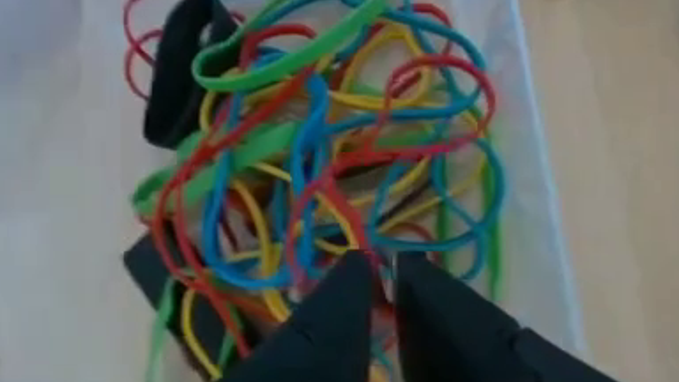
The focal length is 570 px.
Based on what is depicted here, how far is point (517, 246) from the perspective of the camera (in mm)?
184

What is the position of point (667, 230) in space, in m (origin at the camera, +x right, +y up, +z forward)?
(0.100, -0.012, 0.179)

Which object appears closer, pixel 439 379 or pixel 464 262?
pixel 439 379

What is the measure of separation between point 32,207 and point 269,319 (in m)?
0.118

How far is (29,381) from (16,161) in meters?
0.084

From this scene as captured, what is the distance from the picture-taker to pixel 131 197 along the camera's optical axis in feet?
0.686

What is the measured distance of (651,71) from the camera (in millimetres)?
189

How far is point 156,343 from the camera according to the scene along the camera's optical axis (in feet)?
0.640

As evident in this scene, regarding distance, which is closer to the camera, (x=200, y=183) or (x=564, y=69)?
(x=200, y=183)

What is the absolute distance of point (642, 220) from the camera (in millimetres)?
181

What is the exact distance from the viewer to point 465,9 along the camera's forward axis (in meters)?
0.202

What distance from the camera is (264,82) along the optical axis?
168mm

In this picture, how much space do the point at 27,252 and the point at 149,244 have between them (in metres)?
0.066

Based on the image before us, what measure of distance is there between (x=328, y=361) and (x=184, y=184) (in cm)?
11.5

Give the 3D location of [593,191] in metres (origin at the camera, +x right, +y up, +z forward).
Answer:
(0.080, 0.000, 0.184)

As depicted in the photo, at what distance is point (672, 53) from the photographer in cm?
18.9

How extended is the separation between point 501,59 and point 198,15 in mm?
103

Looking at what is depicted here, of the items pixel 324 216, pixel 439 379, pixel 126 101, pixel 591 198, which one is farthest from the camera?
pixel 126 101

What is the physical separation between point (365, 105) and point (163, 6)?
0.103 meters

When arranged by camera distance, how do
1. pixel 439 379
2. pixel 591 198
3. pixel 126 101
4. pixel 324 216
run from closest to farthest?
pixel 439 379, pixel 324 216, pixel 591 198, pixel 126 101

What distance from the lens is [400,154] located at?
0.168 metres

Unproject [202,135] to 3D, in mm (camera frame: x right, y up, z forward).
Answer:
(-42, 17, 173)

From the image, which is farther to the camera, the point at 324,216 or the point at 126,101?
the point at 126,101
